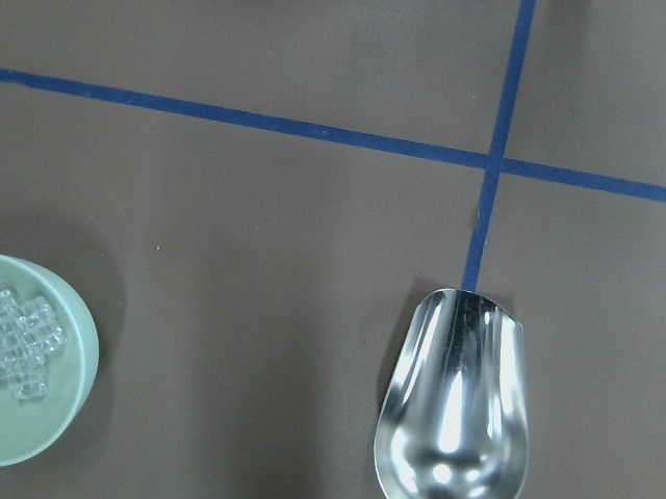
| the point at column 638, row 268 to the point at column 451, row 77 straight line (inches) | 7 |
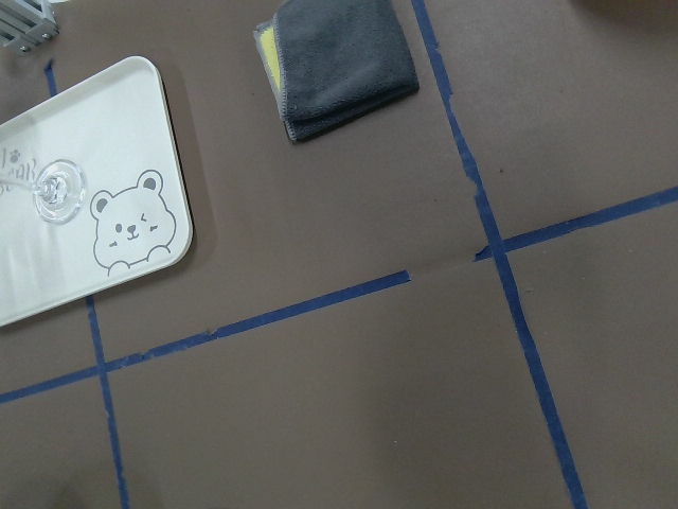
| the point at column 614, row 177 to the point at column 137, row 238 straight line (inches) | 17 |
